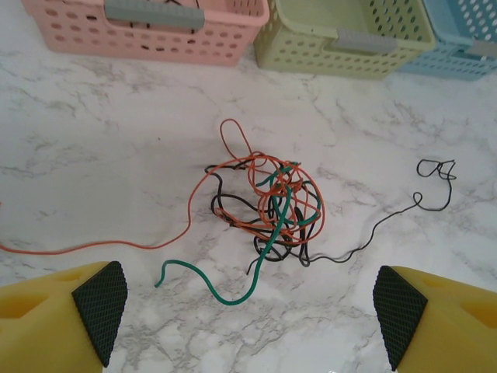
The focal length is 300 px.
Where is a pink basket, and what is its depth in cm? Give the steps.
Location: (74, 26)
Edges: (42, 33), (257, 33)
Size in pixels = 257 - 42 = 215 px
Real size: about 19.6 cm
Depth = focal length * real size / size in pixels = 300 * 19.6 / 215 = 27.3 cm
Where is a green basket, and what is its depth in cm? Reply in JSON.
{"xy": [349, 38], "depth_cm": 31.3}
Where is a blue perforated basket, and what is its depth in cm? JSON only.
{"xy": [463, 23], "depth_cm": 52.3}
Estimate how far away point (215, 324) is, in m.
0.269
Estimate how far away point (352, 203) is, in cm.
35.5
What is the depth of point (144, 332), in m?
0.250
